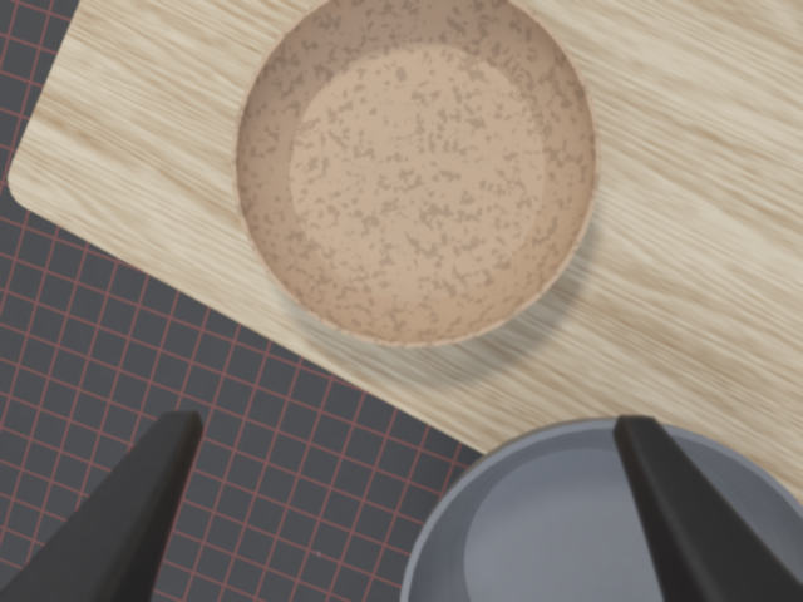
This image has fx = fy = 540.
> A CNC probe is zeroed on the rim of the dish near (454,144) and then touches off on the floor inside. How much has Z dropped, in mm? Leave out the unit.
20
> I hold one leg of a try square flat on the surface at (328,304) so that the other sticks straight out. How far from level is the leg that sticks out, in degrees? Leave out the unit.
30
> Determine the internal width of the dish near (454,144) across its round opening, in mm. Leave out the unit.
113
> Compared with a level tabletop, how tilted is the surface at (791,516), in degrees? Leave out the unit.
79
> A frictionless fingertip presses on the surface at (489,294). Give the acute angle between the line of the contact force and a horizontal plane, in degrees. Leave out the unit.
38
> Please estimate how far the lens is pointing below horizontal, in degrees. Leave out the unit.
83
